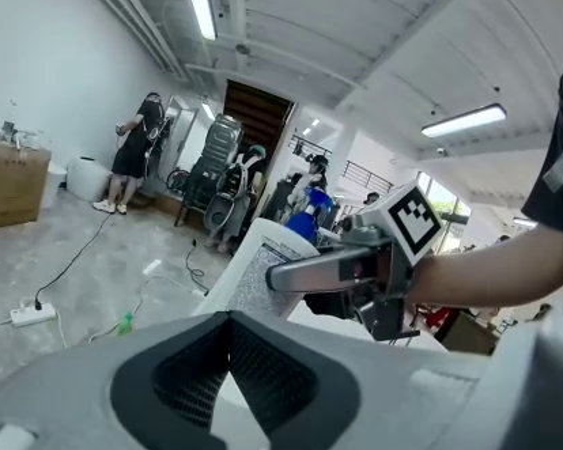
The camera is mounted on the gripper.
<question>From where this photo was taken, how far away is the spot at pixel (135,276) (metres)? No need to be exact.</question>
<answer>The camera is 1.3 m from the spot at pixel (135,276).</answer>
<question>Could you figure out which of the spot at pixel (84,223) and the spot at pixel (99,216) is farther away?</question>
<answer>The spot at pixel (99,216) is more distant.</answer>
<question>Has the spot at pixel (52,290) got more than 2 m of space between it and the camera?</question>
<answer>No.</answer>
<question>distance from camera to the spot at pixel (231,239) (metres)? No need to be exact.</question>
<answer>2.9 m.</answer>
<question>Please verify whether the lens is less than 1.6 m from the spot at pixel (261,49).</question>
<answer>No.</answer>
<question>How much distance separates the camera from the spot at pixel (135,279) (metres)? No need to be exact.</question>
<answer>I'd say 1.3 m.</answer>
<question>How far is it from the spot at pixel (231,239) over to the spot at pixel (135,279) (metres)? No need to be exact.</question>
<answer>Roughly 1.6 m in a straight line.</answer>
